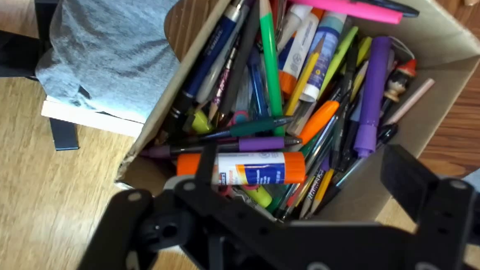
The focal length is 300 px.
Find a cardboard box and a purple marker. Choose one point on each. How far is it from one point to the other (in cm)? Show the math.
Cardboard box: pixel (445, 41), depth ≈ 25.9 cm
Purple marker: pixel (375, 92), depth ≈ 28.4 cm
Offset across the image ≈ 6.4 cm
Depth offset = 28.4 − 25.9 = 2.5 cm
Distance = √(offset across the image² + depth offset²) = √(6.4² + 2.5²) = 6.9 cm
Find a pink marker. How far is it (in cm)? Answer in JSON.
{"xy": [345, 6], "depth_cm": 23.1}
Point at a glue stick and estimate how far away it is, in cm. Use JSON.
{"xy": [254, 168], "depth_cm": 24.8}
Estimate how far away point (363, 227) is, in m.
0.095
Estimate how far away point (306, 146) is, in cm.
29.2
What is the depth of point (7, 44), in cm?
76.9
